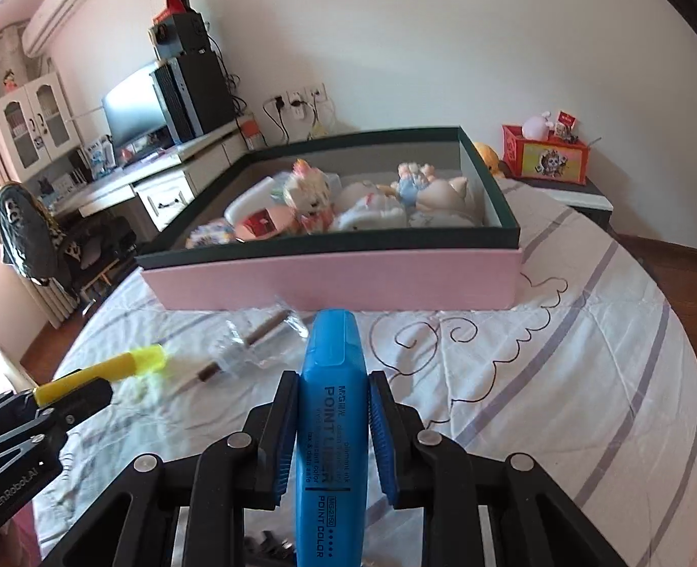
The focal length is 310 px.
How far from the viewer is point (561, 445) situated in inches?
4.27

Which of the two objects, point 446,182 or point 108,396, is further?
point 446,182

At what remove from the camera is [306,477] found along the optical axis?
83mm

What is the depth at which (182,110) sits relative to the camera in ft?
3.173

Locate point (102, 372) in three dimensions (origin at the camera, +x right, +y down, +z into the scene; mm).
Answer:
(-144, 50, 137)

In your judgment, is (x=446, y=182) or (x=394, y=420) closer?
(x=394, y=420)

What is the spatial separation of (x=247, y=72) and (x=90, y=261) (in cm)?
126.4

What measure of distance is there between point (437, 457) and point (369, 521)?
0.073 m

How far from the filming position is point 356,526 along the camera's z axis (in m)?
0.076

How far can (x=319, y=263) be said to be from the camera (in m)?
0.185

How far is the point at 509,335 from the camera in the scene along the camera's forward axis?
6.46 inches

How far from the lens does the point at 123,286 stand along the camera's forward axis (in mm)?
294

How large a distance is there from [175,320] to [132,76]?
5.257ft

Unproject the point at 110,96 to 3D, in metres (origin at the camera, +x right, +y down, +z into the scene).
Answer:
(-1.243, -1.042, 1.083)

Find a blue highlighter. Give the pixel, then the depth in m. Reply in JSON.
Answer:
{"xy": [332, 434], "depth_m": 0.091}

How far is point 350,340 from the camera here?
118 millimetres

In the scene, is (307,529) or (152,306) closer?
(307,529)

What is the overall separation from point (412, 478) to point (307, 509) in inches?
1.56
